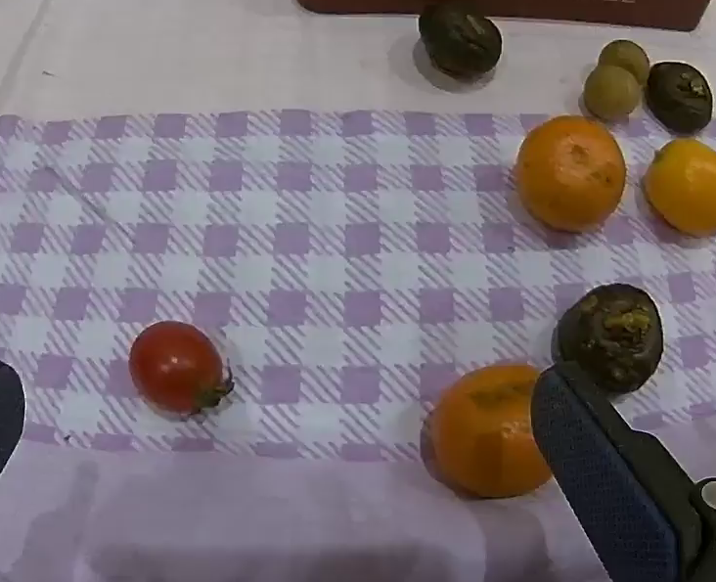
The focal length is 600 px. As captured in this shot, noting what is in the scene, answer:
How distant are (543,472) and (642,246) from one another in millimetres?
111

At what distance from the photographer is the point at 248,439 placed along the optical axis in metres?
0.184

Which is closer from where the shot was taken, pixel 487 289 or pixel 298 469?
pixel 298 469

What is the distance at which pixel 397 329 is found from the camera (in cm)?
20.3

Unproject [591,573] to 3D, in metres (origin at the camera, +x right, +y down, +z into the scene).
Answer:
(0.077, 0.094, 0.171)

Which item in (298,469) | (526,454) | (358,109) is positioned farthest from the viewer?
(358,109)

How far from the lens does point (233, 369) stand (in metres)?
0.193

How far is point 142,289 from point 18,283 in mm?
49

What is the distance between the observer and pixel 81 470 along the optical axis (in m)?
0.171

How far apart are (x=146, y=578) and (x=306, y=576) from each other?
0.048m

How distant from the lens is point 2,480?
6.53 inches

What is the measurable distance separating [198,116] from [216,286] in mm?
77

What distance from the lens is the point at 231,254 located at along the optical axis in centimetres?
20.9

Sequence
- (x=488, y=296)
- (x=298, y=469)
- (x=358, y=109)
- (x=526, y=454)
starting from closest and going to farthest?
(x=526, y=454), (x=298, y=469), (x=488, y=296), (x=358, y=109)

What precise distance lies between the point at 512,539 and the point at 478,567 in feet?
0.045

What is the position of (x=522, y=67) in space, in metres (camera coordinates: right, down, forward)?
(0.079, -0.099, 0.257)

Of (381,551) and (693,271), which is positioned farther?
(693,271)

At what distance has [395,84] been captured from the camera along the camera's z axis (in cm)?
24.7

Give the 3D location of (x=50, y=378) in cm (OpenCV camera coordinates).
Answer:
(-10.2, 3.3, 18.3)

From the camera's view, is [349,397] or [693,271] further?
[693,271]

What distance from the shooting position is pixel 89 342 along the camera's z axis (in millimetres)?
190

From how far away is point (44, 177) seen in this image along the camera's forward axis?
214mm

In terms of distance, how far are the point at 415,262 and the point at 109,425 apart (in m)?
0.118
